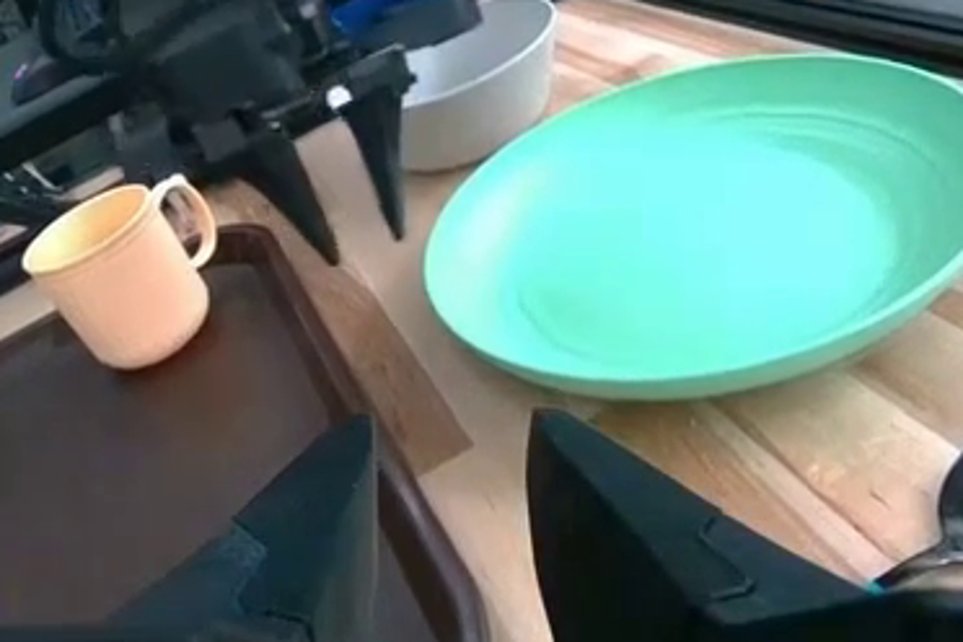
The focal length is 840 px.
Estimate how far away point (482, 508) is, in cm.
34.0
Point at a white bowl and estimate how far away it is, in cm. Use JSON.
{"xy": [475, 102], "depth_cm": 53.2}
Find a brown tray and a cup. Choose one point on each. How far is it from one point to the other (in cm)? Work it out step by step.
Brown tray: pixel (60, 454), depth ≈ 49.3 cm
Cup: pixel (107, 262), depth ≈ 48.0 cm
Difference in the image plane ≈ 11.7 cm
Depth difference = 49.3 − 48.0 = 1.3 cm
Distance = √(difference in the image plane² + depth difference²) = √(11.7² + 1.3²) = 11.8 cm
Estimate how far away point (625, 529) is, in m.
0.07
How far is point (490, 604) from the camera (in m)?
0.30
